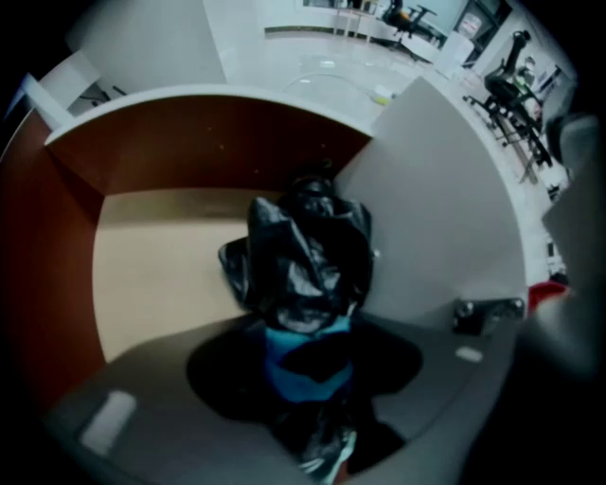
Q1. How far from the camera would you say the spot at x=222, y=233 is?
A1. 12.1 centimeters

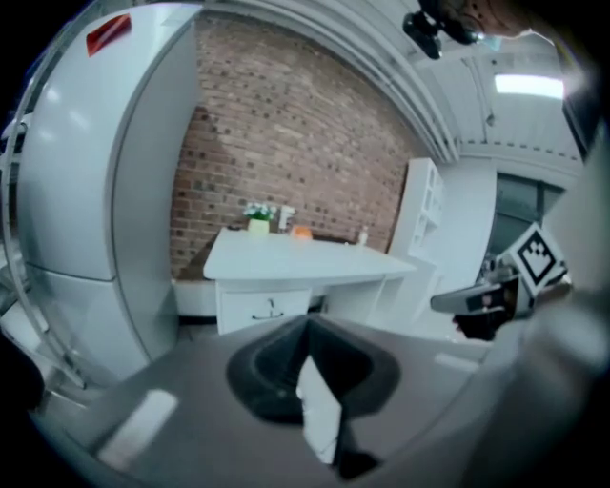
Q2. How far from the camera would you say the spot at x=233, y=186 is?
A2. 75.5 centimeters

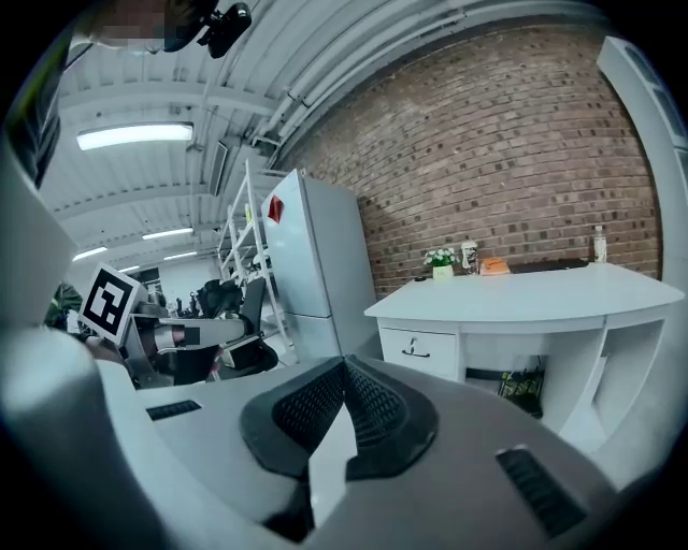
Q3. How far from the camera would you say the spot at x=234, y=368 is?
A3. 82.7 centimeters

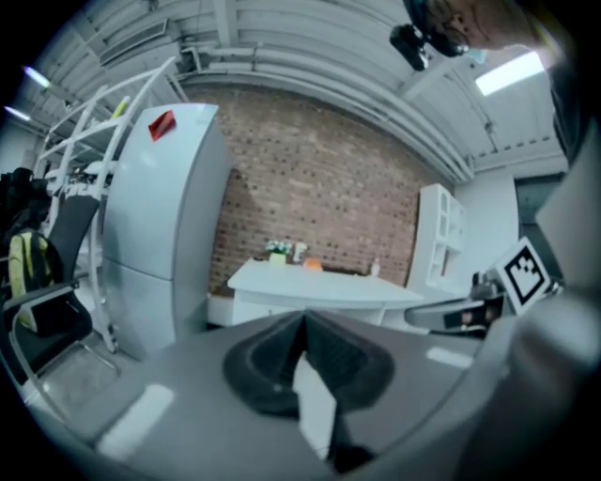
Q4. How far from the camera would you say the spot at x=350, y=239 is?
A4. 127.5 centimeters

